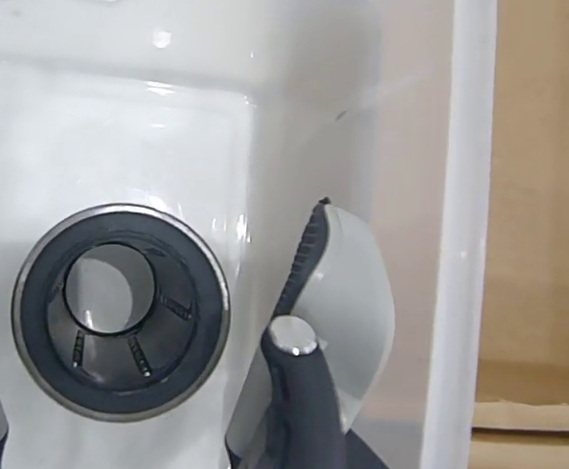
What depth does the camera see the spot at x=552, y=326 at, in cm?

23.6 centimeters

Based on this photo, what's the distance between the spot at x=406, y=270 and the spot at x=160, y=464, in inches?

4.9 inches

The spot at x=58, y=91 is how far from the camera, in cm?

15.9 centimeters

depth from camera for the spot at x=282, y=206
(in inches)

6.9 inches

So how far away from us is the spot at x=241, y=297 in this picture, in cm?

18.4 centimeters

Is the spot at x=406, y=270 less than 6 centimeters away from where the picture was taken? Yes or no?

no

